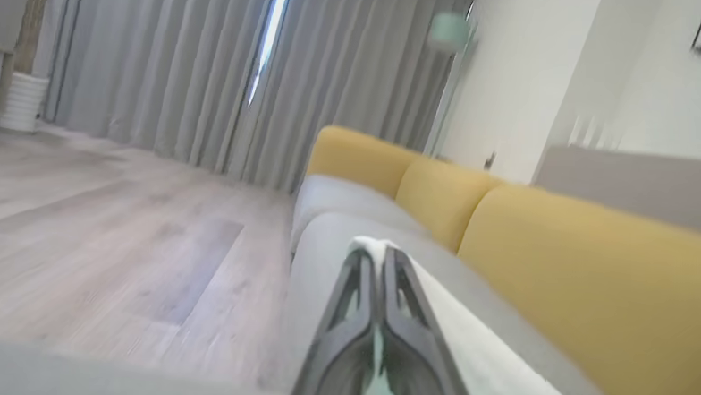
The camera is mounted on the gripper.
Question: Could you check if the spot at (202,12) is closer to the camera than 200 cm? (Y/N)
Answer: N.

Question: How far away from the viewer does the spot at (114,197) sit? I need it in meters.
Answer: 2.121 m.

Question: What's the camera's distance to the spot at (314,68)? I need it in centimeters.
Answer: 361.6 cm.

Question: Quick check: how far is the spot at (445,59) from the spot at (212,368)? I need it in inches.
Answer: 129.7 in.

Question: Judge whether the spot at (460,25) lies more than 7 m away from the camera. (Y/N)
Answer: N.

